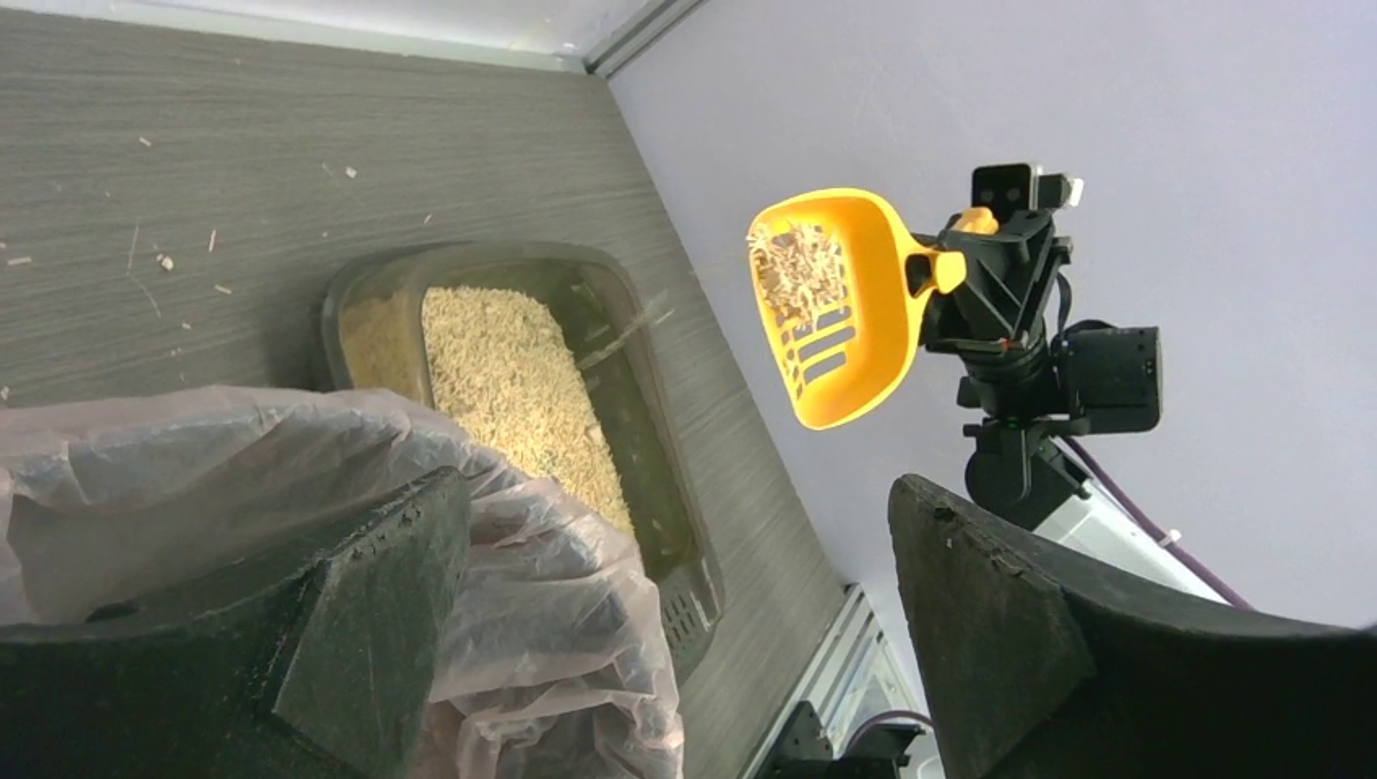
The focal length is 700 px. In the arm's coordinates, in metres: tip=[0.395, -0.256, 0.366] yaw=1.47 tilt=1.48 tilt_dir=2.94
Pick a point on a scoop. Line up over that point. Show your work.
Scoop: pixel (843, 349)
Spot straight below the gripper: (170, 678)
Gap right in the picture ≈ 0.154 m
Gap up in the picture ≈ 0.133 m
Picture right, in the arm's axes = (cos(yaw), sin(yaw)) = (cos(1.47), sin(1.47)) = (0.101, 0.995)
Picture up, in the arm's axes = (-sin(yaw), cos(yaw)) = (-0.995, 0.101)
Move = gap right × picture right + gap up × picture up = 0.154 × (0.101, 0.995) + 0.133 × (-0.995, 0.101) = (-0.117, 0.167) m
Target = tip + move = (0.395, -0.256) + (-0.117, 0.167) = (0.278, -0.089) m
Distance to move = √((-0.117)² + 0.167²) = 0.204 m
Lined up to begin with (within 0.02 m)? 0.204 ≥ 0.02, so no
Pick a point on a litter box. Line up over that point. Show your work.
Litter box: pixel (570, 276)
Spot straight below the gripper: (170, 678)
Gap right in the picture ≈ 0.158 m
Gap up in the picture ≈ 0.323 m
Picture right, in the arm's axes = (cos(yaw), sin(yaw)) = (cos(1.47), sin(1.47)) = (0.101, 0.995)
Picture up, in the arm's axes = (-sin(yaw), cos(yaw)) = (-0.995, 0.101)
Move = gap right × picture right + gap up × picture up = 0.158 × (0.101, 0.995) + 0.323 × (-0.995, 0.101) = (-0.305, 0.190) m
Target = tip + move = (0.395, -0.256) + (-0.305, 0.190) = (0.090, -0.066) m
Distance to move = √((-0.305)² + 0.190²) = 0.359 m
Lined up to begin with (within 0.02 m)? 0.359 ≥ 0.02, so no
